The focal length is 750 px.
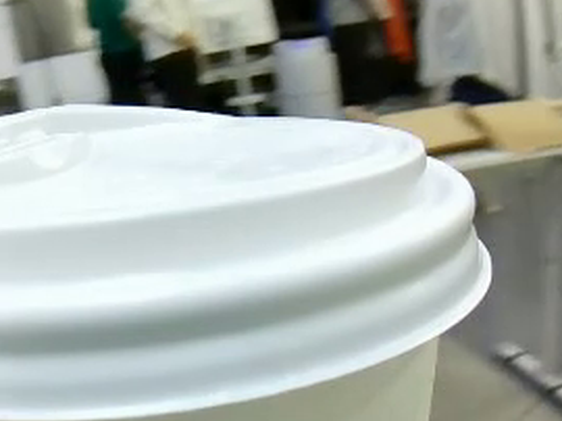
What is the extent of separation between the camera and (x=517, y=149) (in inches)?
71.37

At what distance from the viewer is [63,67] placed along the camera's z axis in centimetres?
570.3

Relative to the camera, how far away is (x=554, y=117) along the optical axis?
75.63 inches

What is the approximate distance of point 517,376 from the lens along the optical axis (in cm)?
240.8

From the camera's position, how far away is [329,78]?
15.708 ft

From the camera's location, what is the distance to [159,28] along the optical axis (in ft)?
13.66

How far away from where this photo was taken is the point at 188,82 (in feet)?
14.37

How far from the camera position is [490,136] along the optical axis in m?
1.84
